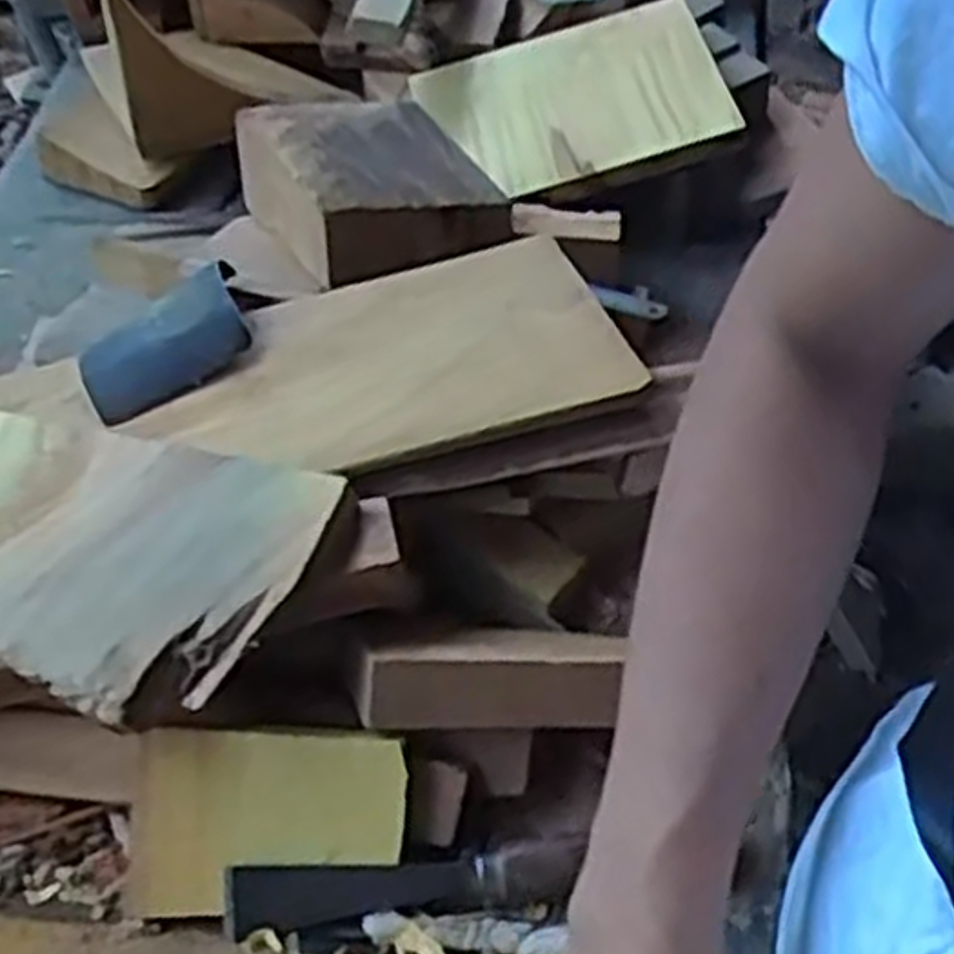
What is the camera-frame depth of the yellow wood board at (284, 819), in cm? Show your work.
Edge pixels: (130, 822), (405, 822)
Physical size across the line of sight ≈ 14.1 cm
Apparent size = 405 − 130 = 275 px
Focal length ≈ 1240 px
Depth = focal length × physical size ÷ apparent size = 1240 × 14.1 ÷ 275 = 63.6 cm
